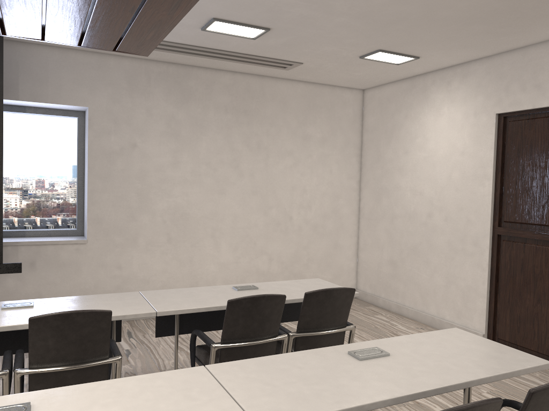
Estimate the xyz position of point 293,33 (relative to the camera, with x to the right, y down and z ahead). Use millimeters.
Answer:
(170, -1541, 4258)

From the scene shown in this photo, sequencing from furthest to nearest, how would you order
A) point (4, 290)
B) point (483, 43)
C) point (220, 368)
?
point (4, 290) → point (483, 43) → point (220, 368)

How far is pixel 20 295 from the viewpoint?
4.87m

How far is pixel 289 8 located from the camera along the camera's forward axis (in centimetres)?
364

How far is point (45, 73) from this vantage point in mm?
4859

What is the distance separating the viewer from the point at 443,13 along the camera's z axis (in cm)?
365

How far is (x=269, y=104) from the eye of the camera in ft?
19.7

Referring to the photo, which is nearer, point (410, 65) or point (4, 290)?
point (4, 290)

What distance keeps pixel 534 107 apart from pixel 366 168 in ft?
8.22

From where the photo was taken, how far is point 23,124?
5170 millimetres

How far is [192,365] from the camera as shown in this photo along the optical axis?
3079 millimetres

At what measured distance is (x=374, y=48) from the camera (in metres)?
4.65

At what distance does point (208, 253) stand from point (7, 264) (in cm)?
219

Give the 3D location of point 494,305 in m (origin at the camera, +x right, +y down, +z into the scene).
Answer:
(2.20, 1.01, 4.77)

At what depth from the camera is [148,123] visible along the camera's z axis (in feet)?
17.5

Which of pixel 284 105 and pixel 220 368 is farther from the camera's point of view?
pixel 284 105

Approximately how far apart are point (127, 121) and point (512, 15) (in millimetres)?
3832

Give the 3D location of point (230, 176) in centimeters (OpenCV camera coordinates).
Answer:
(-53, -36, 582)

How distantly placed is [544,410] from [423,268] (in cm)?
404

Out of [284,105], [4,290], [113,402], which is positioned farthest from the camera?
[284,105]

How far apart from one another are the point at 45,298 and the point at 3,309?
303mm

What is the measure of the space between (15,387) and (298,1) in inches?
119

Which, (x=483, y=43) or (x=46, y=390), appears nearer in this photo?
(x=46, y=390)
